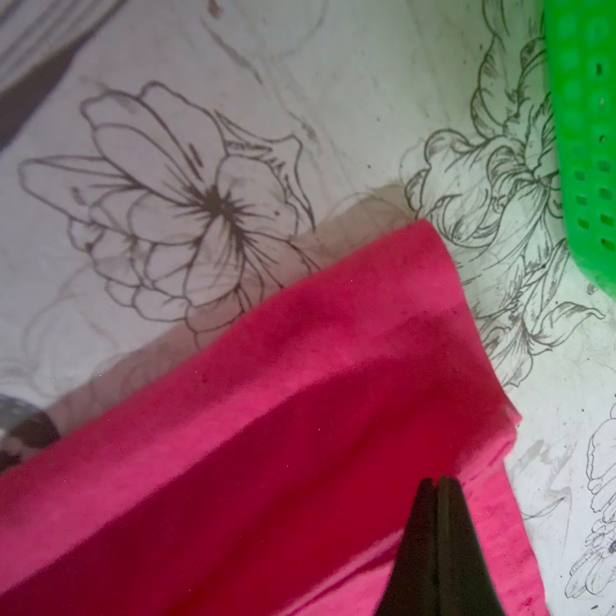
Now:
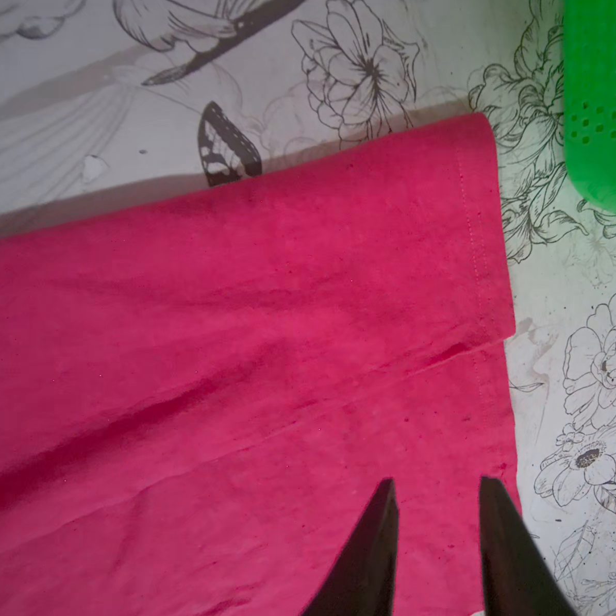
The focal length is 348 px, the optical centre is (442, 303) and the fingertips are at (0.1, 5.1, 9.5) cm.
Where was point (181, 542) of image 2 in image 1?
out of view
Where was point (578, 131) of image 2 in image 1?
[575, 210]
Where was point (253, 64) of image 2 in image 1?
out of view
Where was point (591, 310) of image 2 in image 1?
[614, 398]
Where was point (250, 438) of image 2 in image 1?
out of view
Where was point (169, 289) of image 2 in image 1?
out of view
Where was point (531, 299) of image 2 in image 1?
[539, 419]
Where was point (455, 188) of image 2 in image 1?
[401, 335]
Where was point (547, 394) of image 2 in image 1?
[570, 505]
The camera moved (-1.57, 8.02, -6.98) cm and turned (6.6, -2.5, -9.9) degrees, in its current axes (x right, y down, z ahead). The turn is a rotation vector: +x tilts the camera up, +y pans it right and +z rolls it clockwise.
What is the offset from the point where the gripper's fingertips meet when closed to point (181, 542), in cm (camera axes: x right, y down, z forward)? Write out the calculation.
Match in image 1: out of view, so can't triangulate
Depth by eye ≈ 18.6 cm
Right of the camera ≈ -14.0 cm
Down from the camera ≈ 11.9 cm
From the fingertips = (right, down, depth) − fingertips = (-14.0, 11.9, 18.6) − (0.1, 5.1, 9.5) = (-14.1, 6.8, 9.1) cm
Between the fingers? no
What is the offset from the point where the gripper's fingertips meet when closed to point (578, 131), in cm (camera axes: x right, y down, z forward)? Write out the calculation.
Match in image 1: (575, 210)
Lens distortion: small
Without the rotation = (575, 210) rotated by (-6.6, 2.5, 9.9) degrees = (600, 276)
Parallax in y = 276 − 131 = 145 px
Pixels from centre = 276 − 303 = -27 px
Depth = (focal length × move down − pixels from centre × move ahead) / parallax = (348 × 8.02 − (-27) × (-6.98)) / 145 = (2790.96 − 188.46) / 145 = 2602.5 / 145 = 17.9 cm
Right of the camera ≈ 7.0 cm
Down from the camera ≈ -8.2 cm
From the fingertips = (right, down, depth) − fingertips = (7.0, -8.2, 17.9) − (0.1, 5.1, 9.5) = (6.9, -13.3, 8.4) cm
Between the fingers? no
